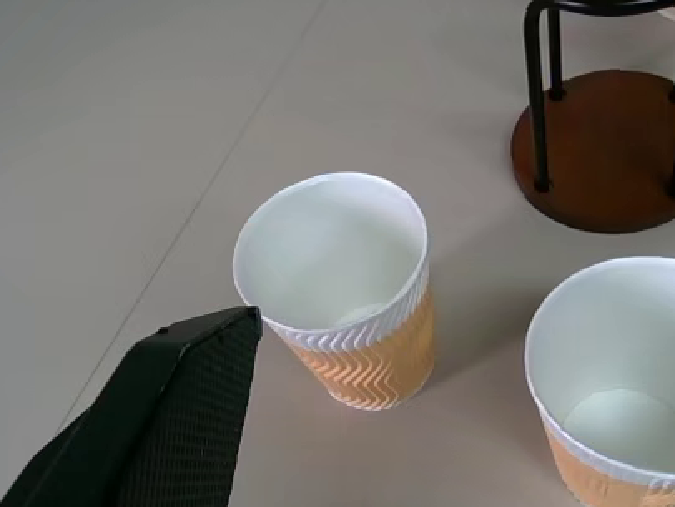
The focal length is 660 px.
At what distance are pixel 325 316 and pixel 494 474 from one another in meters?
0.101

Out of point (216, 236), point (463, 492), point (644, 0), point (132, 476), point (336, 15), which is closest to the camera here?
point (132, 476)

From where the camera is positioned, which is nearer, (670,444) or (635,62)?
(670,444)

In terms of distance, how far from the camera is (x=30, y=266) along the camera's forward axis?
0.408m

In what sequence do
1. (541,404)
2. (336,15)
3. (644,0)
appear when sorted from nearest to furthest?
(541,404) < (644,0) < (336,15)

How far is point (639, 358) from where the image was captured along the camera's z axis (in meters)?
0.234

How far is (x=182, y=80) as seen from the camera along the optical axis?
1.555 ft

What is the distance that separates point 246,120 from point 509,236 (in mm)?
194

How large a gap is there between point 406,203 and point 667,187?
149mm

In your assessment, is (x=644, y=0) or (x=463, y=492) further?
(x=463, y=492)

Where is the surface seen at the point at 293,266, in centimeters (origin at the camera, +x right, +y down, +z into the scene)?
(-1.7, 0.6, 27.1)

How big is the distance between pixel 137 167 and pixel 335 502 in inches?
10.15

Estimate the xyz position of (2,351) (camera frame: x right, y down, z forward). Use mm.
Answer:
(-184, 55, 379)

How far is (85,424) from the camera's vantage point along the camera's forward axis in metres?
0.068

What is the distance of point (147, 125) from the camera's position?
0.455 meters

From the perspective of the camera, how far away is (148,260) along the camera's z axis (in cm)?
38.5

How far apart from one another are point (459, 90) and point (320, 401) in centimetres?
20.7

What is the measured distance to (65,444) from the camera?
6.6 cm

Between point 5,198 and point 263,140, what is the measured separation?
176 mm

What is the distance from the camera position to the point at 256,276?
253 millimetres

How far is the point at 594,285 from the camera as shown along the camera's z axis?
209mm

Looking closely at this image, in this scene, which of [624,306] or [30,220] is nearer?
[624,306]

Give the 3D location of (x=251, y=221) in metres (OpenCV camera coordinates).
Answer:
(-0.032, -0.012, 0.259)
